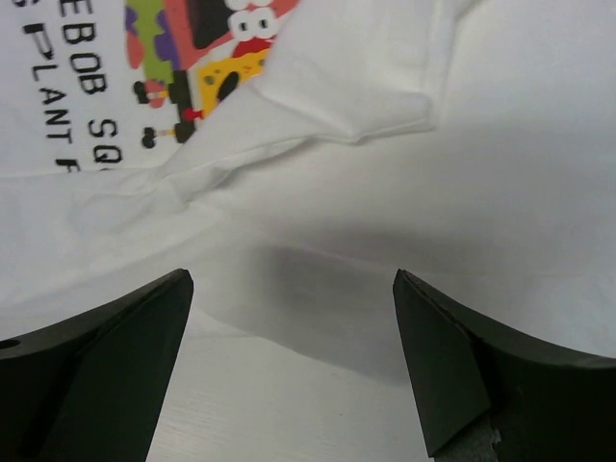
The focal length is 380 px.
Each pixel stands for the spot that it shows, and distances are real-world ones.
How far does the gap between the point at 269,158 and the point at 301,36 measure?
0.208 ft

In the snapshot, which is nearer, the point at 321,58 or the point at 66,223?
the point at 321,58

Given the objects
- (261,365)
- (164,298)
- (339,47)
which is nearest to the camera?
(164,298)

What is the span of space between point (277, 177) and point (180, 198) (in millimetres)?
66

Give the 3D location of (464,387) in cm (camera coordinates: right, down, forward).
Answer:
(3.5, 3.4, 8.4)

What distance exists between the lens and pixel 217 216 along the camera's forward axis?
22.8 cm

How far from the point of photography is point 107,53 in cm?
21.7

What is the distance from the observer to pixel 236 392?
0.265 metres

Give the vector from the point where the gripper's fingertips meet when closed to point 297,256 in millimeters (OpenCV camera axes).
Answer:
(0, -5, 71)

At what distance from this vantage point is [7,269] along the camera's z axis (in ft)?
0.972

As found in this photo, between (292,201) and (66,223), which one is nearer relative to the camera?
(292,201)

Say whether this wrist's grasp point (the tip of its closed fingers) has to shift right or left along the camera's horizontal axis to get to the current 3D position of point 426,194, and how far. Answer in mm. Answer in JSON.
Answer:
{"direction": "right", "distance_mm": 67}

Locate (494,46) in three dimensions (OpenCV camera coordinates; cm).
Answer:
(8.2, -8.4, 16.5)

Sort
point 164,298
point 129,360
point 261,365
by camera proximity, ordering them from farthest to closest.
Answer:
point 261,365 → point 164,298 → point 129,360

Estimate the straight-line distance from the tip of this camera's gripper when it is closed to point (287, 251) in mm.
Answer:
73

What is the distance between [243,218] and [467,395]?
166 millimetres

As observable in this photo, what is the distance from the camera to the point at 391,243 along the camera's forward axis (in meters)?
0.203

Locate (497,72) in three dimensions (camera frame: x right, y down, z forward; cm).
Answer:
(8.5, -7.4, 16.7)

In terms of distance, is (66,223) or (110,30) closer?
(110,30)

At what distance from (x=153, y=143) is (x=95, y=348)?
0.172 meters

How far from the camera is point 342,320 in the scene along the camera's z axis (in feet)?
0.736

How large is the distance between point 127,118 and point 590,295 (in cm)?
27.1

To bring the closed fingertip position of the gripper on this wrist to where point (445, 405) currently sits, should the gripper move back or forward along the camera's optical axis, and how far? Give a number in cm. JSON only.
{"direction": "back", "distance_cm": 5.4}

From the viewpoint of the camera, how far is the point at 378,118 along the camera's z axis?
0.613ft

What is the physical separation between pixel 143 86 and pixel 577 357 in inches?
9.24

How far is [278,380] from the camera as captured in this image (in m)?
0.251

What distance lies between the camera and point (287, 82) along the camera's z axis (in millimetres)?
194
